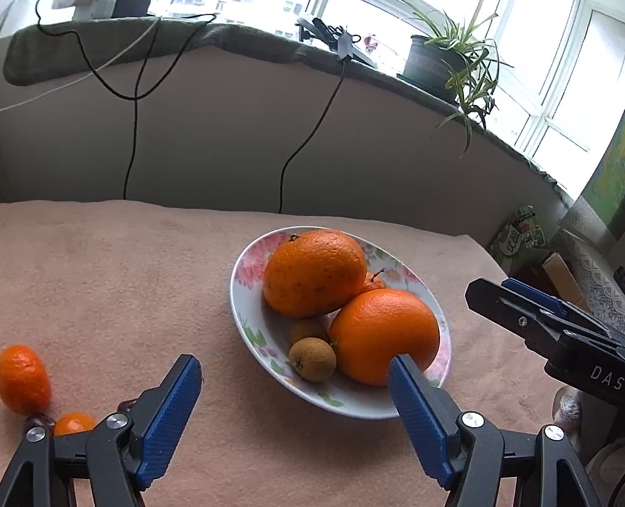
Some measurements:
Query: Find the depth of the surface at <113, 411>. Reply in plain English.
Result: 12.9 cm, roughly.
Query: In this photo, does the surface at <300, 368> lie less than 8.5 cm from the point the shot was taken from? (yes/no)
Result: No.
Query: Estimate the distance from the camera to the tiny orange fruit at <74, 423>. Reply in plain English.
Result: Around 9.8 cm.
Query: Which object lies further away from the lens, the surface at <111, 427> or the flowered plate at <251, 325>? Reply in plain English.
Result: The flowered plate at <251, 325> is more distant.
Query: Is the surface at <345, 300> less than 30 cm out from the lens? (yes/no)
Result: Yes.
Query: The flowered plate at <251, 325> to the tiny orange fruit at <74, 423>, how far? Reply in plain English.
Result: I get 12.1 cm.
